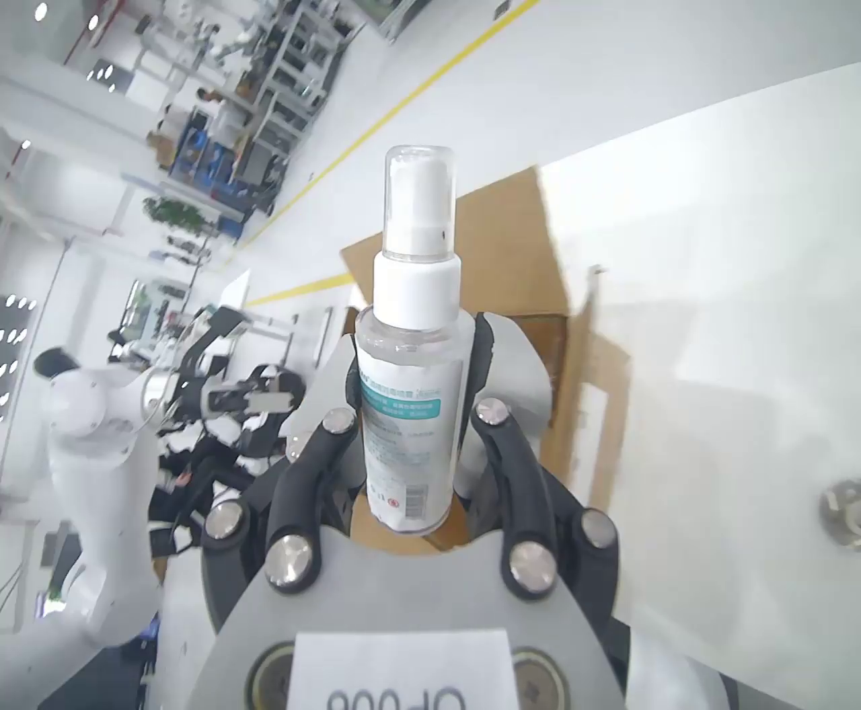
Planning a pinch grasp: is the spray bottle at 414,336 narrower than the 2 centimeters finger gap?
no

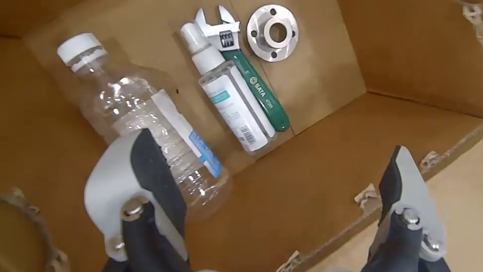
Planning a pinch grasp: is the small spray bottle at 220,82 narrower than the 7.9 centimeters finger gap?
yes

